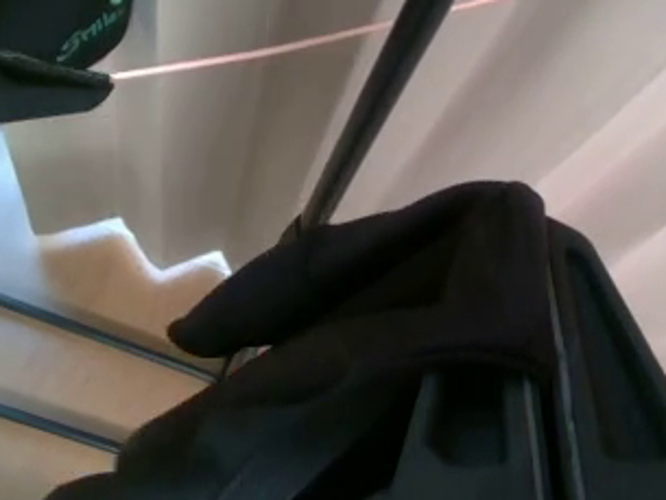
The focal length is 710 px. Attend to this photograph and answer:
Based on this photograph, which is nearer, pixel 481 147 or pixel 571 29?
pixel 571 29

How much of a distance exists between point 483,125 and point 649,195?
0.20 m

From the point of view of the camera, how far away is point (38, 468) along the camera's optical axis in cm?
113.1

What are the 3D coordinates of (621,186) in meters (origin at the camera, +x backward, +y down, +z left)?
(-0.744, -0.072, -0.318)

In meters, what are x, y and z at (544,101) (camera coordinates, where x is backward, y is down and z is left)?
(-0.677, -0.147, -0.209)

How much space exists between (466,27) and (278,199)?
46.8 cm

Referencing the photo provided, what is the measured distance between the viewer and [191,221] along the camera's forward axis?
1218 mm

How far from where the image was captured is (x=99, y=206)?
4.249 ft

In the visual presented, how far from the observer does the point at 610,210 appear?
2.581 ft

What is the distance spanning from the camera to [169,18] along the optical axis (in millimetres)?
807

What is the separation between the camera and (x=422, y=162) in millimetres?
855

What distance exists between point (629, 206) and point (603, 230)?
0.221ft

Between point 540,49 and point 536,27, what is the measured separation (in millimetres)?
25

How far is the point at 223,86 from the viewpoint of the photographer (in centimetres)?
86.9

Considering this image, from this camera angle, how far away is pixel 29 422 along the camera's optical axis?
1.15m

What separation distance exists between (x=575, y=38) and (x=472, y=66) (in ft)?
0.38

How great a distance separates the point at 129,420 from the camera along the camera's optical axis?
119.3cm

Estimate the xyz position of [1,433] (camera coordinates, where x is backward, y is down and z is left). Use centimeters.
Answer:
(-113.9, 27.0, 47.4)

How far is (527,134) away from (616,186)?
0.397 feet

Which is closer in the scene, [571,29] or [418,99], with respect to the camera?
[571,29]
